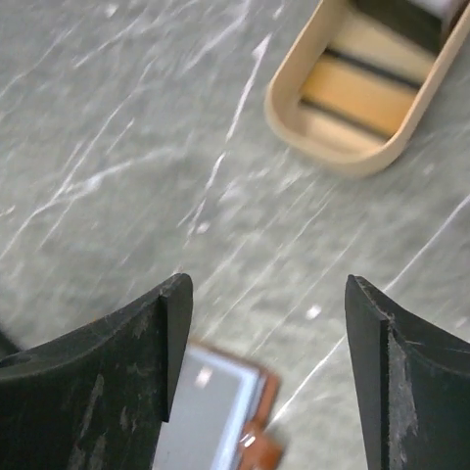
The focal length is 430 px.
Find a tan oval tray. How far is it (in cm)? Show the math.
Position in the image: (357, 78)
Endpoints: (304, 27), (431, 98)
Size in pixels = sqrt((431 - 304)**2 + (98 - 27)**2) = 145 px
Actual size ~ 10.7 cm
Depth = focal length * actual size / size in pixels = 430 * 10.7 / 145 = 31.7 cm
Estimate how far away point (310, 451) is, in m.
0.284
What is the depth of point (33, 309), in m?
0.370
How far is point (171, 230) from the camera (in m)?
0.350
